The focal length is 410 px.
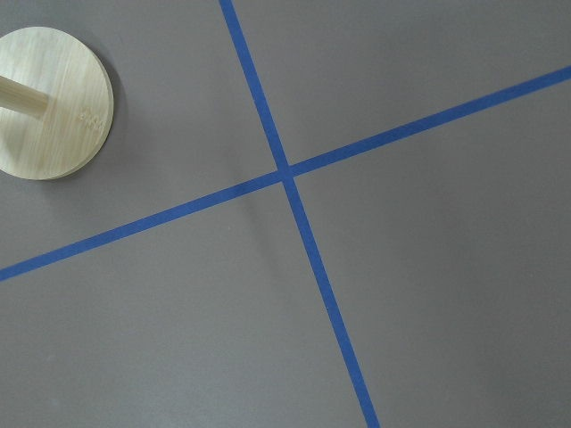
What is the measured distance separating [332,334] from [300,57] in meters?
0.234

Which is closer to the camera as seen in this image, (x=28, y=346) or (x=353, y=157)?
(x=353, y=157)

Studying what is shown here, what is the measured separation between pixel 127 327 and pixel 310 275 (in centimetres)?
16.6

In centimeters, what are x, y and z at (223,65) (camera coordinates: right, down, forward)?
(-5.2, -12.7, 34.8)

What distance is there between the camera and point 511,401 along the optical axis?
344 mm

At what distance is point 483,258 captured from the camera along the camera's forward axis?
1.118ft

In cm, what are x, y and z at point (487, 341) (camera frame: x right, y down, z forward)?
(16.7, 10.3, 34.3)

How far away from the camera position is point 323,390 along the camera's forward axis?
1.159ft

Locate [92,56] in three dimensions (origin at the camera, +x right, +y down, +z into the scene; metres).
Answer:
(-0.160, -0.132, 0.342)

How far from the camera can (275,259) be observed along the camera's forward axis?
35.2 cm

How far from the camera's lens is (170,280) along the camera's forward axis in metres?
0.358

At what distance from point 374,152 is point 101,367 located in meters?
0.301

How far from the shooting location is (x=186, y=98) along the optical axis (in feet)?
1.150

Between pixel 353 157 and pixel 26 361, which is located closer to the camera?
pixel 353 157

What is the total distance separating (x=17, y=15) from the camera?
1.171 feet

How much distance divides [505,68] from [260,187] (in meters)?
0.220

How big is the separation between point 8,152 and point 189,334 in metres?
0.218

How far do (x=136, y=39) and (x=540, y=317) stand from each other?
409mm

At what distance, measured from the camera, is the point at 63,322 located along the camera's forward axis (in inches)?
14.36

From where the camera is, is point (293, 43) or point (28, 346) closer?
point (293, 43)

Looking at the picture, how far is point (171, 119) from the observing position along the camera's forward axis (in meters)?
0.352
